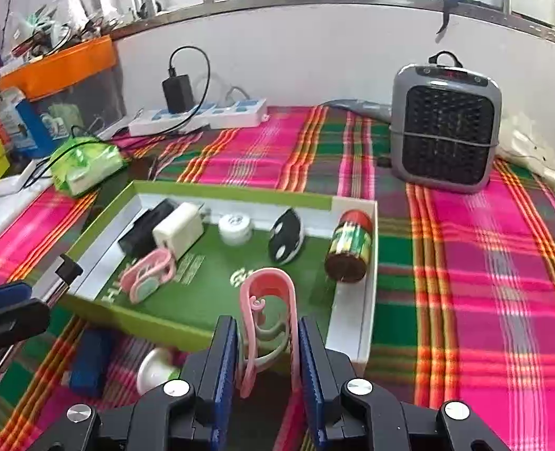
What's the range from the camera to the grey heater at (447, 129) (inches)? Around 11.1 in.
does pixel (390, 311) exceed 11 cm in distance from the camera Yes.
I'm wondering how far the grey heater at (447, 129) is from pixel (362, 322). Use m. Around 0.210 m.
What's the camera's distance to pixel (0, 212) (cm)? Around 41.5 cm.
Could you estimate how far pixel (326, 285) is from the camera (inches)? Around 9.3 in.
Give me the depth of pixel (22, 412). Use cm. Around 15.7 cm.
